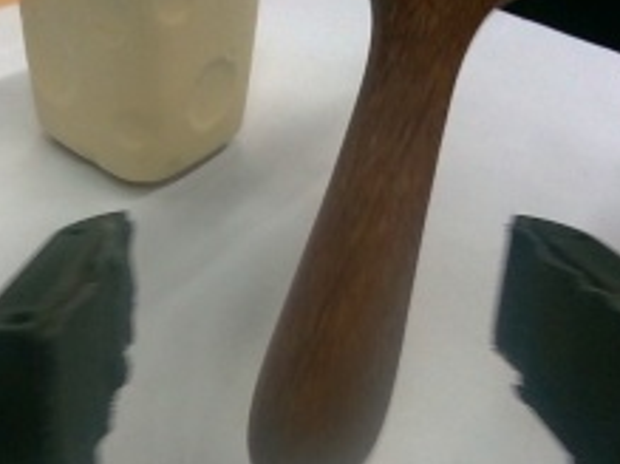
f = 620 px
Report the point-to-point distance between the handle @ [360, 250] and pixel [66, 66].
A: 25in
B: 13in
C: 7in

C: 7in

When you look at this picture and think about how far things are from the camera, which would you say is nearer, the cream square cup @ [140, 26] or the handle @ [360, 250]?
A: the handle
B: the cream square cup

A: the handle

Can you tell how far pixel [142, 213] is from the camera?
A: 10in
B: 15in

A: 10in

Does pixel [607, 159] lie beyond 8in of the camera?
A: Yes
B: No

A: Yes

Next: pixel [165, 224] or pixel [83, 374], which is closer to the camera?
A: pixel [83, 374]
B: pixel [165, 224]

A: pixel [83, 374]

Is the distance from the camera to pixel [544, 171] greater than the distance to pixel [287, 239]?
A: No
B: Yes

B: Yes

please estimate depth for pixel [66, 66]
A: 6in
B: 25in
C: 16in
D: 10in

D: 10in

